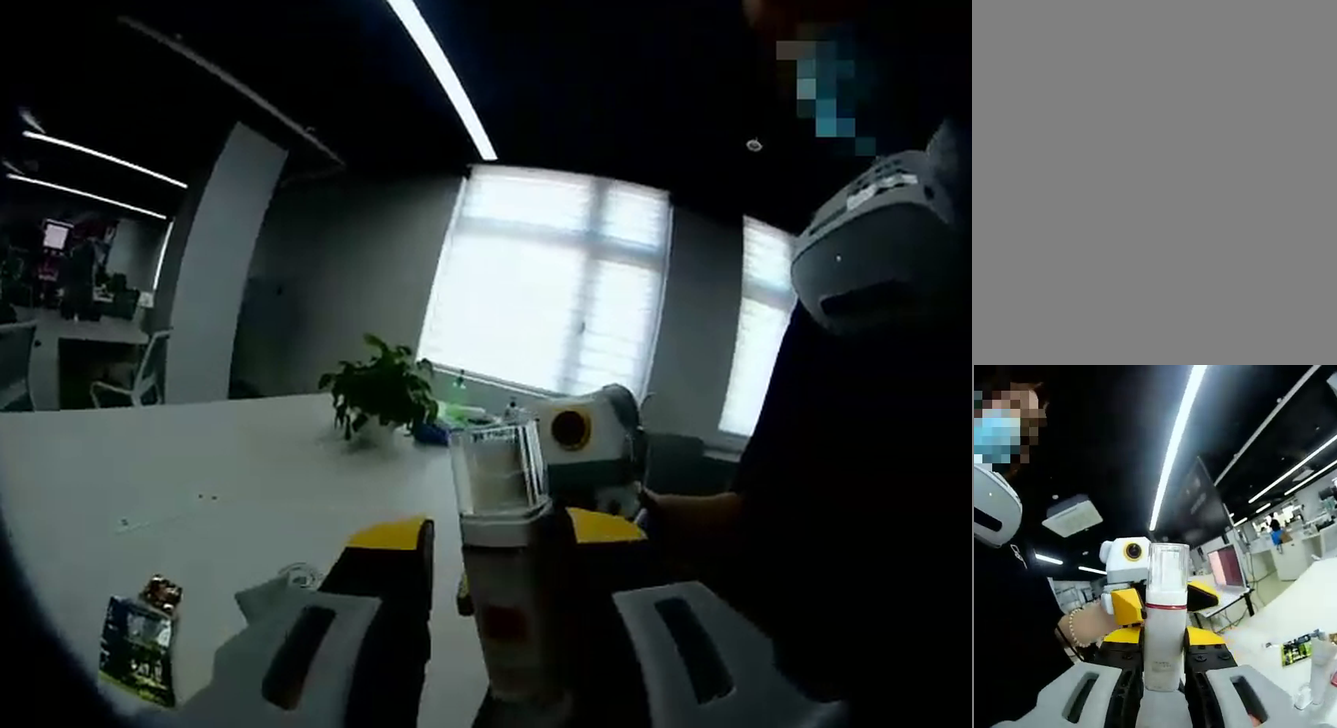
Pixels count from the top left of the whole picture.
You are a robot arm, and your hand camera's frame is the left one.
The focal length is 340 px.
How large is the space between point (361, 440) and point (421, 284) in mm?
1849

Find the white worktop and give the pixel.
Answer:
(172,488)

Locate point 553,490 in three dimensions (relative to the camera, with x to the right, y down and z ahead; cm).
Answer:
(4.4, 8.5, 20.9)

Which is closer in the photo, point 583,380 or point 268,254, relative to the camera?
point 583,380

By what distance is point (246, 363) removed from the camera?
3084mm

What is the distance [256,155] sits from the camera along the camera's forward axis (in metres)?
1.984

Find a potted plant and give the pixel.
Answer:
[378, 395]

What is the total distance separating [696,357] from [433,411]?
200.8 cm

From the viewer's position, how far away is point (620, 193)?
7.606ft

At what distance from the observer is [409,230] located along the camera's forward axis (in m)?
2.721

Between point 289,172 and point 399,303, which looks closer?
point 399,303

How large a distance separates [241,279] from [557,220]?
2822mm

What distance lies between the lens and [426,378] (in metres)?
1.167

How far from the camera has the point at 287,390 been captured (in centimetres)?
293.8

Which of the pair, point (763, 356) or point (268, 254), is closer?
point (763, 356)

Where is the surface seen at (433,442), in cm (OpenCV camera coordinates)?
(-20.2, 29.7, 123.8)

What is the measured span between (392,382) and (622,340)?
1.855 m

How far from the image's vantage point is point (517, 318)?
2.519m

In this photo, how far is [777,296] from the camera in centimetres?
194.0
